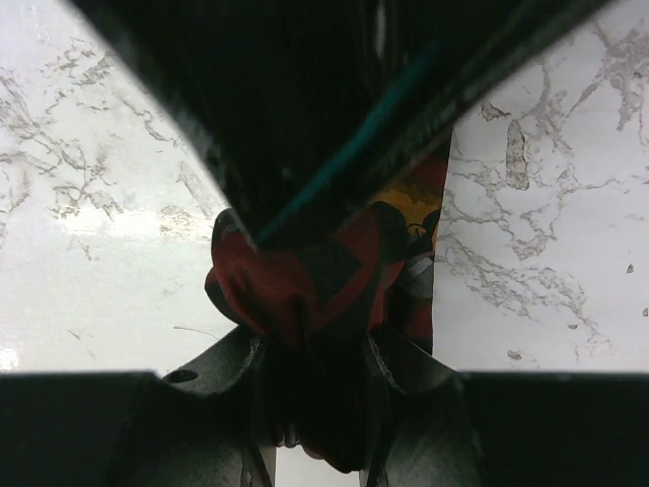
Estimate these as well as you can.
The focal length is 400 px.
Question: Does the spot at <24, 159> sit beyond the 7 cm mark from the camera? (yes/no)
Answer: Yes.

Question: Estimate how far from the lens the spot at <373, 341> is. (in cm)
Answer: Maybe 9 cm.

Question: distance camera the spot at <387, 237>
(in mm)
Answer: The depth is 117 mm.

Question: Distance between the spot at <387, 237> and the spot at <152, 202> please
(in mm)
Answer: Roughly 94 mm.

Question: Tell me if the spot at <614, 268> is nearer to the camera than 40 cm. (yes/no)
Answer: Yes.

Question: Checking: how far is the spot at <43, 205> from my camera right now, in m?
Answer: 0.15 m.

